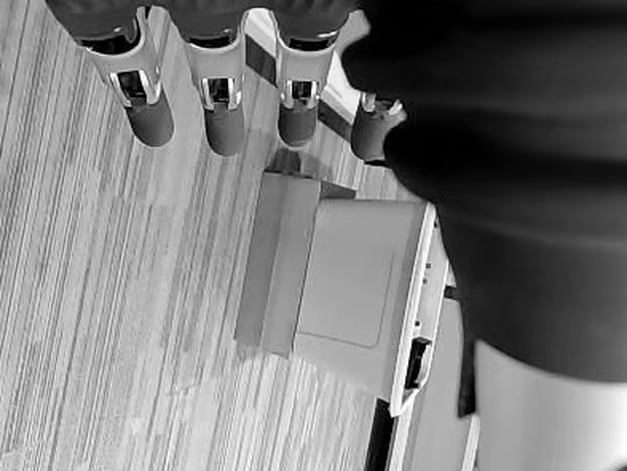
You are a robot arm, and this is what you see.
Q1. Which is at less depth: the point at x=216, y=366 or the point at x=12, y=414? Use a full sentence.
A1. Looking at the point at x=216, y=366 and the point at x=12, y=414, the camera sits closer to the point at x=12, y=414.

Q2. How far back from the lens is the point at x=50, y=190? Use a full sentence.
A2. The picture puts the point at x=50, y=190 at a depth of 565 millimeters.

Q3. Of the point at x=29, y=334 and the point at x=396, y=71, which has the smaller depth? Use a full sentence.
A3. Of the point at x=29, y=334 and the point at x=396, y=71, the shallower in depth is the point at x=396, y=71.

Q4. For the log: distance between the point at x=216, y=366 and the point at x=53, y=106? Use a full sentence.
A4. As the crow flies, the point at x=216, y=366 to the point at x=53, y=106 is 606 millimeters.

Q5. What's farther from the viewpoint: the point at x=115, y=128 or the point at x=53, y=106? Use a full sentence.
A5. Comparing the point at x=115, y=128 with the point at x=53, y=106, the object at greater depth is the point at x=115, y=128.

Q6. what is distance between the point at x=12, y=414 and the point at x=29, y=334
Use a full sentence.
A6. The actual distance between the point at x=12, y=414 and the point at x=29, y=334 is close to 105 millimeters.

